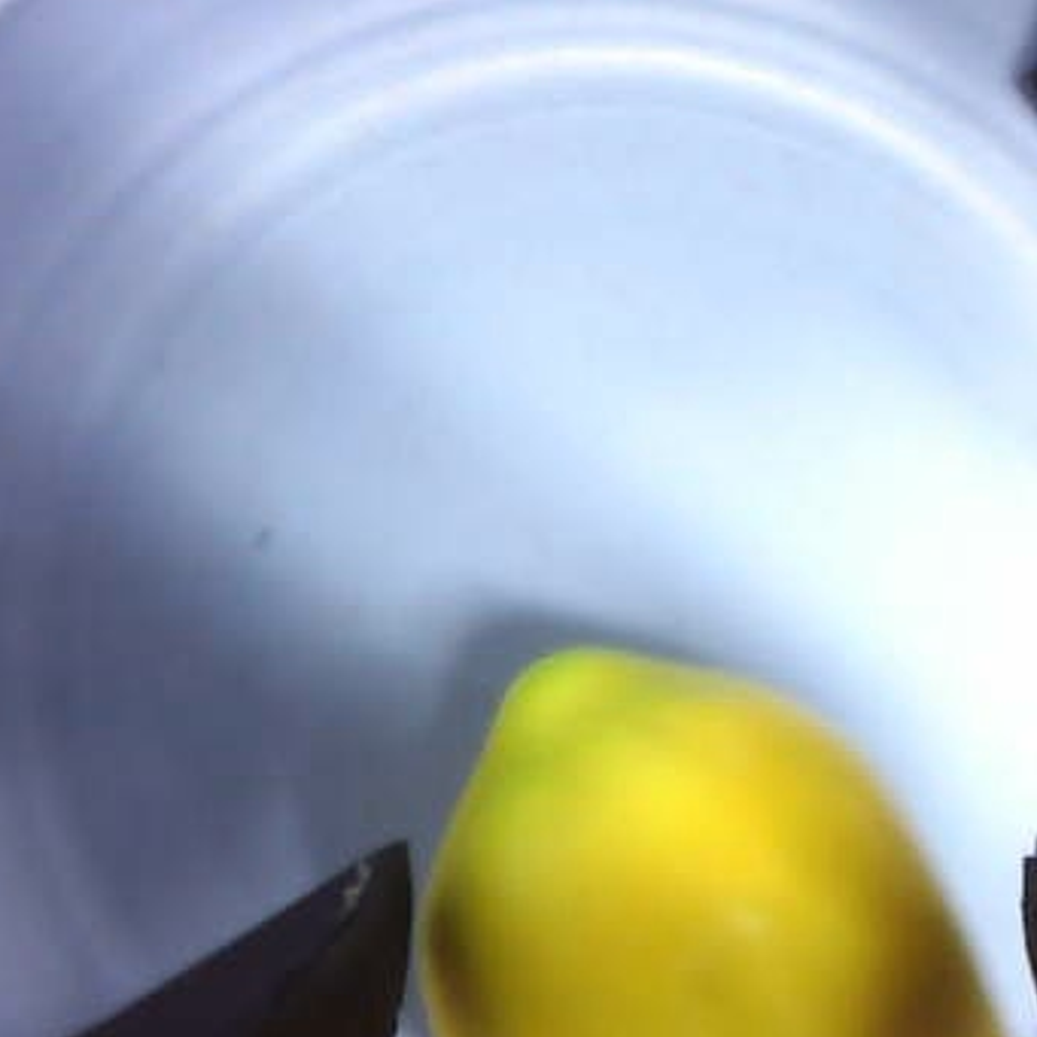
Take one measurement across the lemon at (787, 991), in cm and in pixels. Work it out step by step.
Actual size ≈ 6.1 cm
Edges: (424, 991), (986, 991)
Size in pixels = 986 - 424 = 562 px
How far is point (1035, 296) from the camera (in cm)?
19.3
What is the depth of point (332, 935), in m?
0.109
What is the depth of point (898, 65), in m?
0.183
